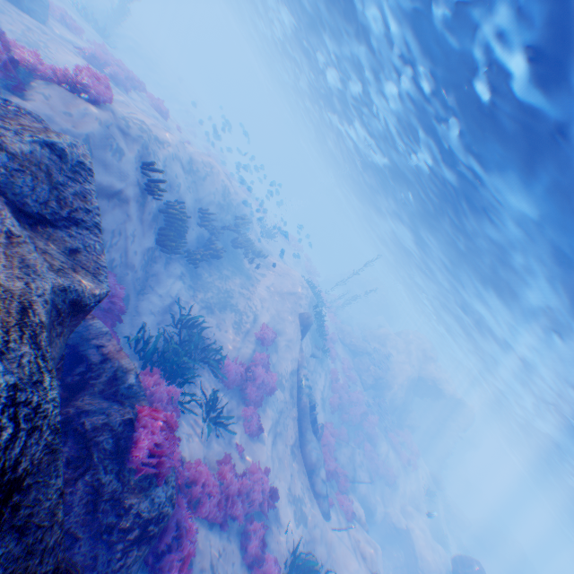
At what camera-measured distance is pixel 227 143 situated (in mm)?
53156

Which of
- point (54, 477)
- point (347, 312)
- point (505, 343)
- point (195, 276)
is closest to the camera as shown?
point (54, 477)

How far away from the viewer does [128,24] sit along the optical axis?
3394 cm

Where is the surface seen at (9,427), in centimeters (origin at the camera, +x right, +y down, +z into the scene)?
(-166, 84, 171)

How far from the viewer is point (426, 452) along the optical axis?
35.2 metres

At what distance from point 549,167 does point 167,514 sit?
12591mm

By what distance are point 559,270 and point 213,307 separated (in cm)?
1380

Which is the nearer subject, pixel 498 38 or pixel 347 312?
pixel 498 38

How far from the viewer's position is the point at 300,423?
1441cm

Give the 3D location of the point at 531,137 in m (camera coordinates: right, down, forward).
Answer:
(7.08, -4.33, 8.31)

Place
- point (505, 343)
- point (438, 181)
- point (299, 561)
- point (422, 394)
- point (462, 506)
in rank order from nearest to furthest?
1. point (299, 561)
2. point (438, 181)
3. point (505, 343)
4. point (422, 394)
5. point (462, 506)

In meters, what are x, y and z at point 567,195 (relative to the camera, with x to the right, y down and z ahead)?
(8.16, -2.65, 8.35)

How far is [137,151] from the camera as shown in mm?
8281

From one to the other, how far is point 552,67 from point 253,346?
13471 millimetres

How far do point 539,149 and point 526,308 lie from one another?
368 inches

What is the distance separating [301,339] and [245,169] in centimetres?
1411

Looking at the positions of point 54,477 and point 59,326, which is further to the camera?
point 59,326

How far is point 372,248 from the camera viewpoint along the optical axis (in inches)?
2381

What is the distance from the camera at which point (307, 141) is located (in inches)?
2211

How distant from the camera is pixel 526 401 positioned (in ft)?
77.1

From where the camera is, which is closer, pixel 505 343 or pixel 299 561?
pixel 299 561

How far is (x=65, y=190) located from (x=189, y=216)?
8.96 metres

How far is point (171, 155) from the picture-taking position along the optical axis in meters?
11.6
